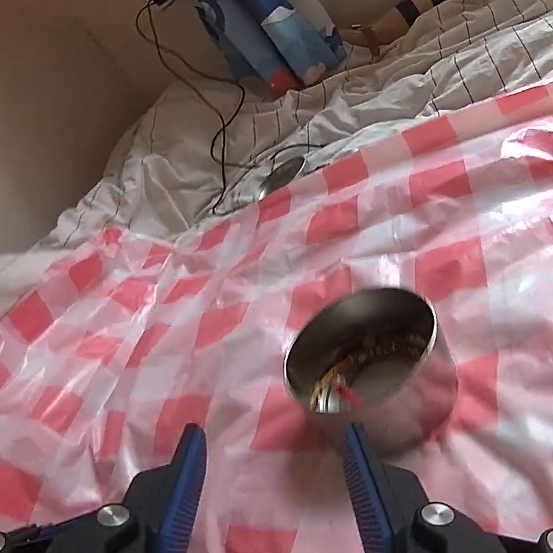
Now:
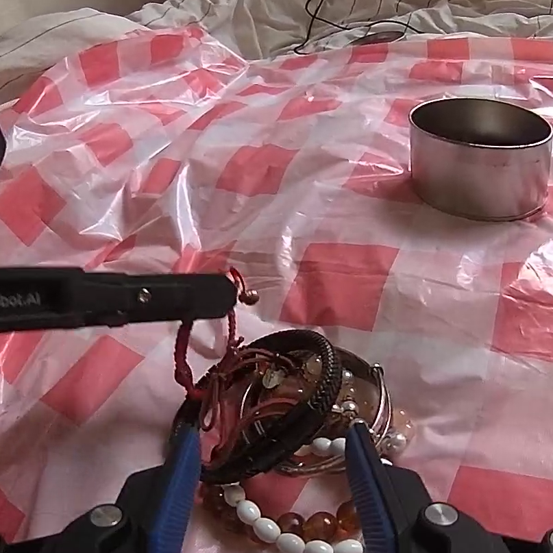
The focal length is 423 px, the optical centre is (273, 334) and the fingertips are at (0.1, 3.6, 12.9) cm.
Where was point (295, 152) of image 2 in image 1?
[209, 400]
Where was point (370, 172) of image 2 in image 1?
[273, 417]
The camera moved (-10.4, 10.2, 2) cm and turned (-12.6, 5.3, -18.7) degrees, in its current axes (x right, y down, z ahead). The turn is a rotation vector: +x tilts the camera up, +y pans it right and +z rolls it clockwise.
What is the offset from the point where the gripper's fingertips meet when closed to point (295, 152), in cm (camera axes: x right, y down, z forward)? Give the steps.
In image 1: (209, 400)
Lens distortion: significant, but it mostly cancels in the depth
With the camera's turn undone = (209, 400) rotated by (12.6, -5.3, 18.7) degrees = (166, 278)
Disparity in x = 166 - 295 = -129 px
Pixels from centre = 166 - 273 = -107 px
Depth = (focal length × move right - pixels from centre × move ahead) / disparity = (423 × (-10.4) - (-107) × 2) / (-129) = (-4399.2 - (-214)) / (-129) = -4185.2 / (-129) = 32.4 cm
Right of the camera ≈ 1.8 cm
Down from the camera ≈ -15.0 cm
Offset = (right, down, depth) - fingertips = (1.8, -15.0, 32.4) - (0.1, 3.6, 12.9) = (1.7, -18.6, 19.5) cm
Between the fingers? no
